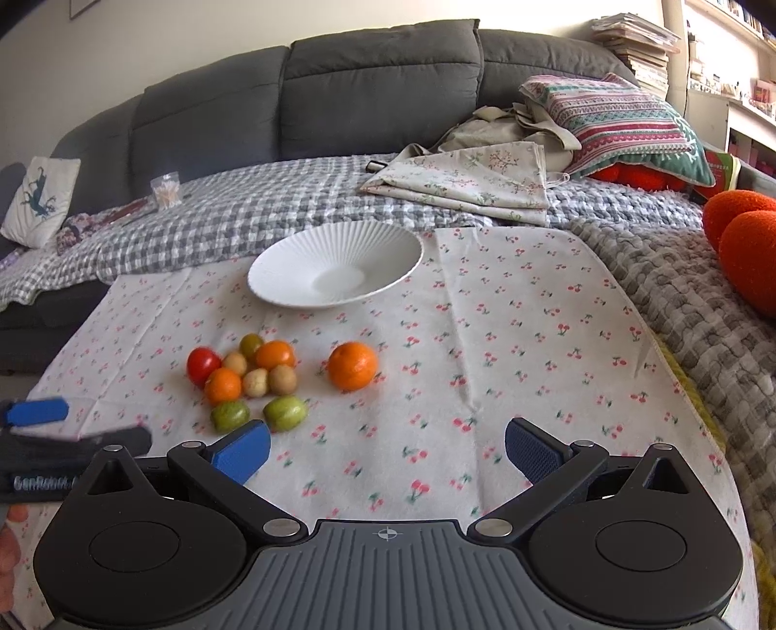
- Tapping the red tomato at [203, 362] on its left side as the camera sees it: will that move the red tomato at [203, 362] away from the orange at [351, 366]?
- no
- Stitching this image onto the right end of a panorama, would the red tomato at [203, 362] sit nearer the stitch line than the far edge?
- yes
